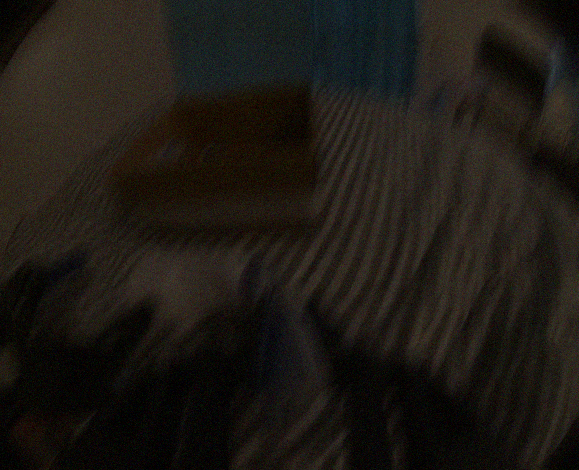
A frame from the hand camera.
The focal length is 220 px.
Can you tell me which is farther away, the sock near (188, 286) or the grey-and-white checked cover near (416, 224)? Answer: The farther one is the grey-and-white checked cover.
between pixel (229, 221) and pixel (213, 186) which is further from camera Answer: Pixel (229, 221) sits farther back.
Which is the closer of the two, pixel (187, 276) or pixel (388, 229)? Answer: Should be pixel (187, 276).
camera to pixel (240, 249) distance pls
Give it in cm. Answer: Depth: 23.1 centimeters.
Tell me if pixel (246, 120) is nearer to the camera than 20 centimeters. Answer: No.
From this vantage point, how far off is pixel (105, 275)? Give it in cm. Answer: Its depth is about 21.4 centimeters.
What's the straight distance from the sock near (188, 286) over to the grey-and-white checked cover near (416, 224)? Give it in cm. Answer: I'd say 22.4 centimeters.
